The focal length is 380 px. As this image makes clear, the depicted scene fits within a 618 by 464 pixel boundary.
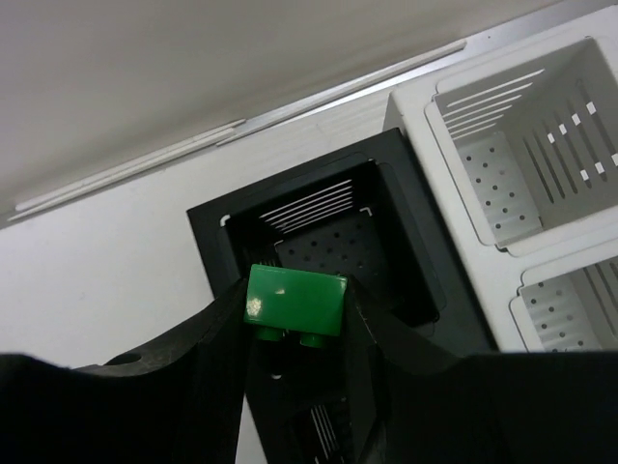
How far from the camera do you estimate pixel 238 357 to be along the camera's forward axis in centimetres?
10.8

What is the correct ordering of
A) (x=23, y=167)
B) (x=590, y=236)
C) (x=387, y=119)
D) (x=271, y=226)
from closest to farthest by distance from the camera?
(x=590, y=236) < (x=387, y=119) < (x=271, y=226) < (x=23, y=167)

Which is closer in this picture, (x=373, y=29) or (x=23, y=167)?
(x=373, y=29)

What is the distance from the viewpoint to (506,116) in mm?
236

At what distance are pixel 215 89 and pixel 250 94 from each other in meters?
0.033

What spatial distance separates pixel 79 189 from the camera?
0.340 meters

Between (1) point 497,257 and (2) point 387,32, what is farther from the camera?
(2) point 387,32

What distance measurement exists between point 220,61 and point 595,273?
0.913 ft

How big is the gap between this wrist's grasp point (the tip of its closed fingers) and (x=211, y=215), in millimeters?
57

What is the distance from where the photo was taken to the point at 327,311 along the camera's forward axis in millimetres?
124

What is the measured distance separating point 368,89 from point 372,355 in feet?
0.964

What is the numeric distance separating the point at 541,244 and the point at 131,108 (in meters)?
0.283

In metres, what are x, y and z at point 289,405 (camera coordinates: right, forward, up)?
(-0.009, 0.162, -0.073)

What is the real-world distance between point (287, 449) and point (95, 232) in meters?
0.260

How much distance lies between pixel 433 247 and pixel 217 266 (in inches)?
3.78

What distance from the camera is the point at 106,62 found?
0.232 metres

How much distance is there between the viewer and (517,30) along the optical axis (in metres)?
0.321

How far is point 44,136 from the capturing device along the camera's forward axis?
0.924ft

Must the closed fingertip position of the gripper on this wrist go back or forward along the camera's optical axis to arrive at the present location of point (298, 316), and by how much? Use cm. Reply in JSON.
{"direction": "back", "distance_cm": 2.5}

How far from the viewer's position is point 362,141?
0.568ft

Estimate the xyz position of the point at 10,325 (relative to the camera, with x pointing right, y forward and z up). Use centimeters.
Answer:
(-25.9, 32.5, -7.8)

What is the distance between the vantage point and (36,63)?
0.704ft

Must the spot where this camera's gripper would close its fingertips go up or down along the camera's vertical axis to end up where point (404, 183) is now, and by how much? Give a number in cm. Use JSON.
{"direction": "up", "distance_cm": 4.2}

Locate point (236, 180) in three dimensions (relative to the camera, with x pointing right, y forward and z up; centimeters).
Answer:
(-6.2, 31.7, 4.5)

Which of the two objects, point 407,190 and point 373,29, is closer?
point 407,190

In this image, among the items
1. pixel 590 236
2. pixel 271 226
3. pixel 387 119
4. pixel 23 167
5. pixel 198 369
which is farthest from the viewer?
pixel 23 167

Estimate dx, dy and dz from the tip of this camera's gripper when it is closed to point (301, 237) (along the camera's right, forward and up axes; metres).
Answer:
(-0.002, 0.131, 0.017)
